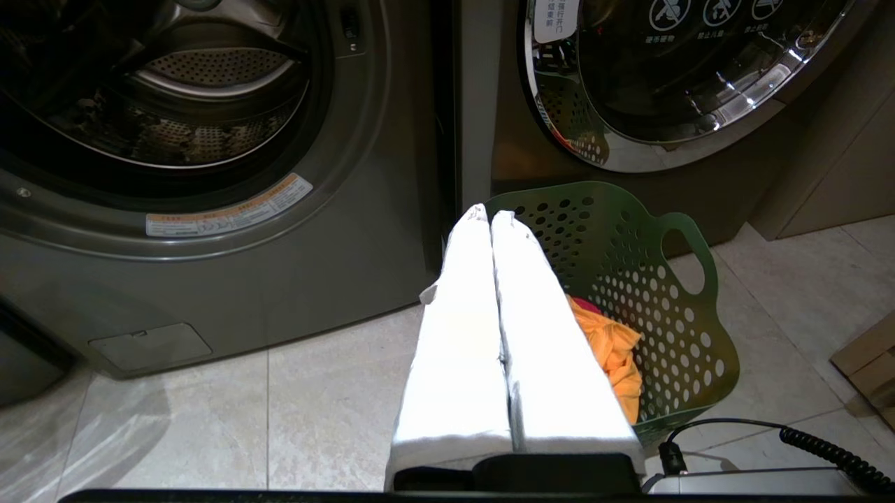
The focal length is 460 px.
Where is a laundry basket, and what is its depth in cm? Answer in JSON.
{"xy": [598, 231], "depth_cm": 81.6}
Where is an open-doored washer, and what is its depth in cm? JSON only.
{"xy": [219, 194], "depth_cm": 66.3}
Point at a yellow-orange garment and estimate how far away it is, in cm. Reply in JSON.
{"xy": [613, 339], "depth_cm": 73.5}
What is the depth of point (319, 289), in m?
0.83
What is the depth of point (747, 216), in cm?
99.9
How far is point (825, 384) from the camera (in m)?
0.83
